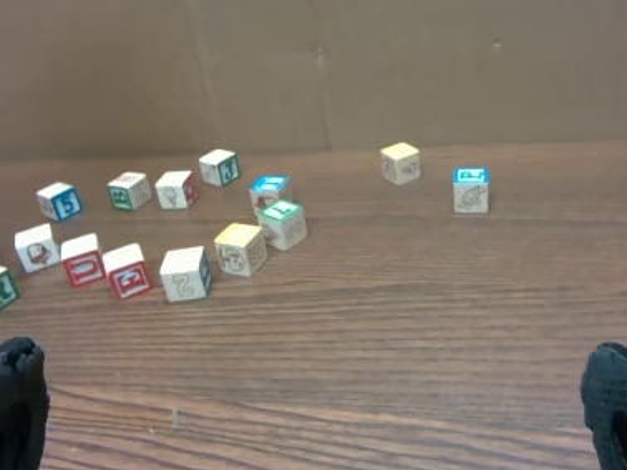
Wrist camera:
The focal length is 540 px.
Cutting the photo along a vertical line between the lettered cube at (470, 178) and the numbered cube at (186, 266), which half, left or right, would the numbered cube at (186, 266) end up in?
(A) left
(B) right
A
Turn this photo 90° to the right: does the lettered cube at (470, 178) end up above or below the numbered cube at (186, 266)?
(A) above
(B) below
B
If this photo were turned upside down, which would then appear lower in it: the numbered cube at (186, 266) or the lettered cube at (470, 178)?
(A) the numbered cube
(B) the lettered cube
B
